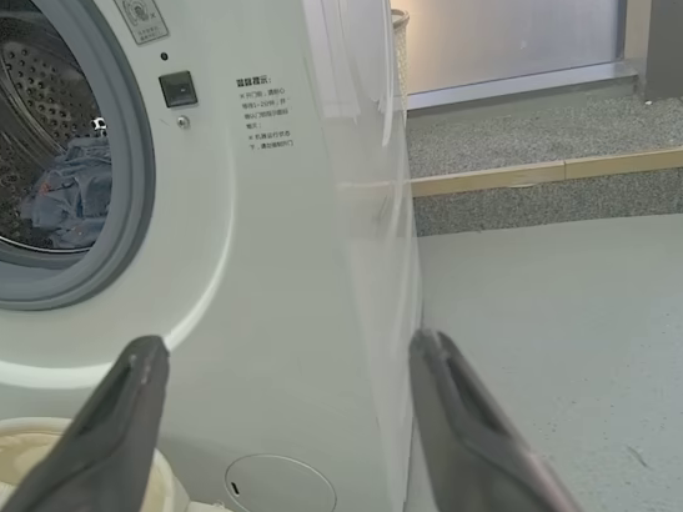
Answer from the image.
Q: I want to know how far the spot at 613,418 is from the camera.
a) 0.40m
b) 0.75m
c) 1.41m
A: b
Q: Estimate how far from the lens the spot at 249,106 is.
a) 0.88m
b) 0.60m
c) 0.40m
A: c
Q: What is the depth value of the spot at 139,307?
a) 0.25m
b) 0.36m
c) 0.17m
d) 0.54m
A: d
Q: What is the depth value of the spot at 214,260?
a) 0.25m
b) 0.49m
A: b
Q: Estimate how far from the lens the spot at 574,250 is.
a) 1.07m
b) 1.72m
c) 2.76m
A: a
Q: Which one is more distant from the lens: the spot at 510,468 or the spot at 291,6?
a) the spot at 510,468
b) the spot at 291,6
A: b
